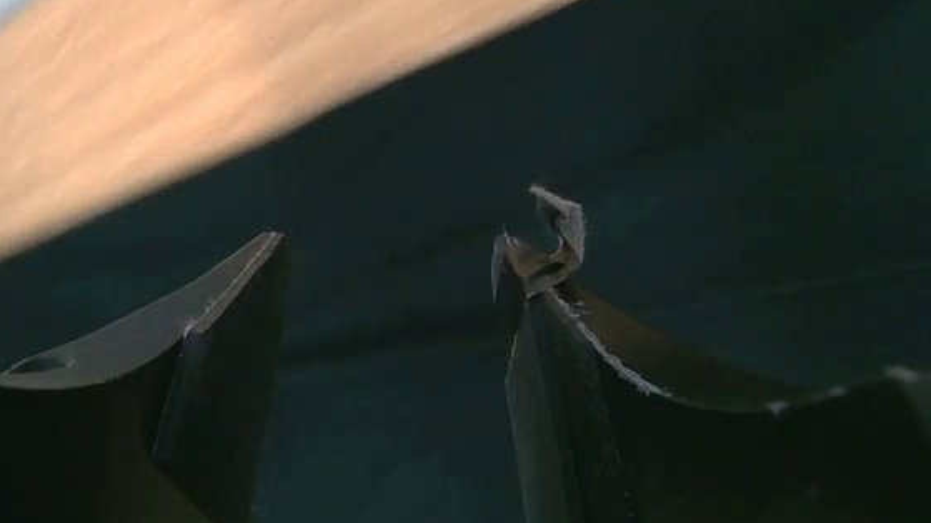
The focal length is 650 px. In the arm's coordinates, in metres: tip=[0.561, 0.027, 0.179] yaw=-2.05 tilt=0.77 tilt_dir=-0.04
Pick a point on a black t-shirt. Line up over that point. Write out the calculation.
Black t-shirt: pixel (698, 87)
Spot straight below the gripper: (530, 147)
Error right in the image ≈ 0.068 m
Error up in the image ≈ 0.031 m
Image right, in the arm's axes = (cos(yaw), sin(yaw)) = (cos(-2.05), sin(-2.05)) = (-0.461, -0.887)
Image up, in the arm's axes = (-sin(yaw), cos(yaw)) = (0.887, -0.461)
Move = error right × image right + error up × image up = 0.068 × (-0.461, -0.887) + 0.031 × (0.887, -0.461) = (-0.004, -0.075) m
Target = tip + move = (0.561, 0.027) + (-0.004, -0.075) = (0.557, -0.048) m
Length of the move = √((-0.004)² + (-0.075)²) = 0.075 m
Lined up before the move (within 0.02 m)? 0.075 ≥ 0.02, so no
